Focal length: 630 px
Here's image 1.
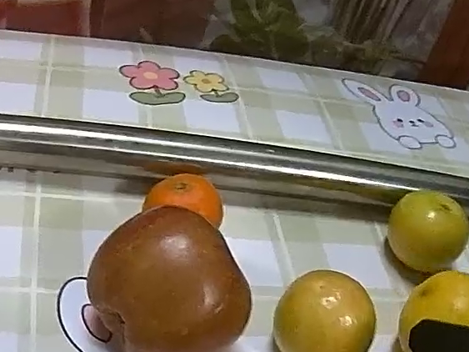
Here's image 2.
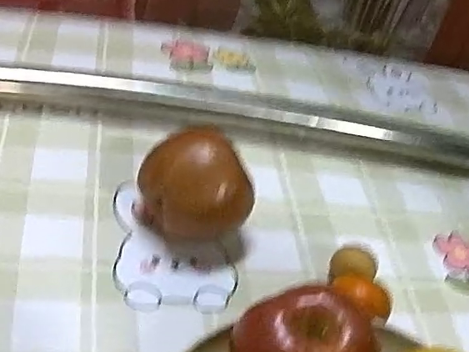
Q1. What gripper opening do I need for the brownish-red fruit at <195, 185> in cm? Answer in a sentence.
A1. From the image, the width of the brownish-red fruit at <195, 185> is estimated at 6.4 centimetres.

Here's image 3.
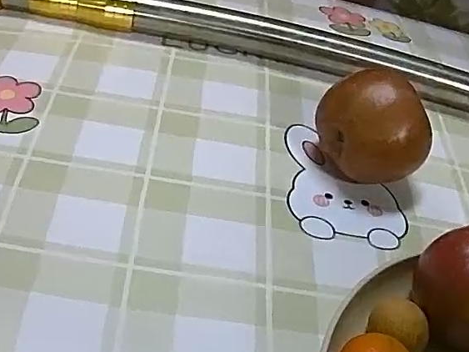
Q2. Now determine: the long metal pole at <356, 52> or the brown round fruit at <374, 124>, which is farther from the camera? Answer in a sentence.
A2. Between the long metal pole at <356, 52> and the brown round fruit at <374, 124>, the more distant from the lens is the long metal pole.

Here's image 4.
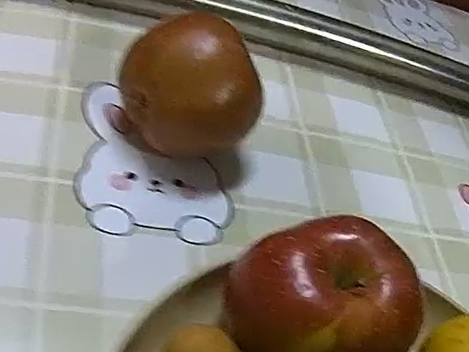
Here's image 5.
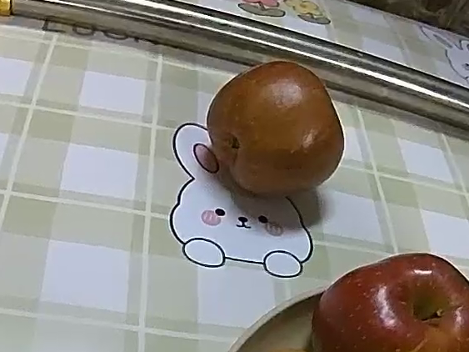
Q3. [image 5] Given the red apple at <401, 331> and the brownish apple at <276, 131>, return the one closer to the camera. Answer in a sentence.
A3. Between the red apple at <401, 331> and the brownish apple at <276, 131>, the lens is nearest to the red apple.

